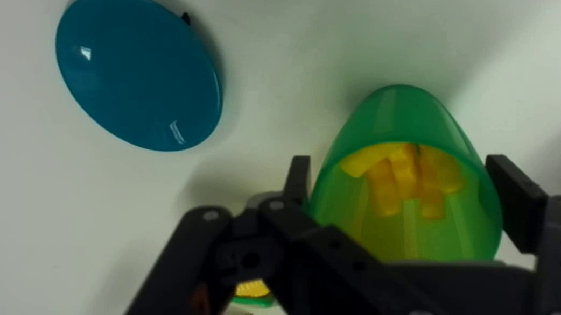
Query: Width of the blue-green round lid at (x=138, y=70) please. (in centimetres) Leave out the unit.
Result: 9.6
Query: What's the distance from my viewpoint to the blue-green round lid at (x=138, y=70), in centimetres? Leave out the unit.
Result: 21.7
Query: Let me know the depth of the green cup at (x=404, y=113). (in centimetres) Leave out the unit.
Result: 16.2
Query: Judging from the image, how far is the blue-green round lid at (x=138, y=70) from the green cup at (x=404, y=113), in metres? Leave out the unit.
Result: 0.148
